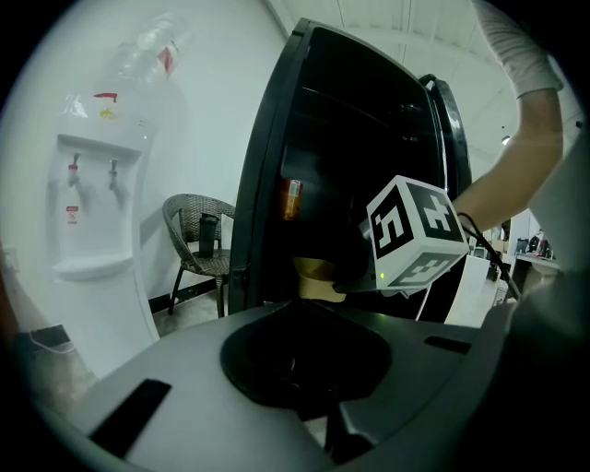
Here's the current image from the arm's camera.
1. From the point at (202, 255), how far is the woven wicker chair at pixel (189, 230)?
~0.154 meters
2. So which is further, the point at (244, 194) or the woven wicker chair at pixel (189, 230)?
I think the woven wicker chair at pixel (189, 230).
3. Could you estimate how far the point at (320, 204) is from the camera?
Around 0.477 meters.
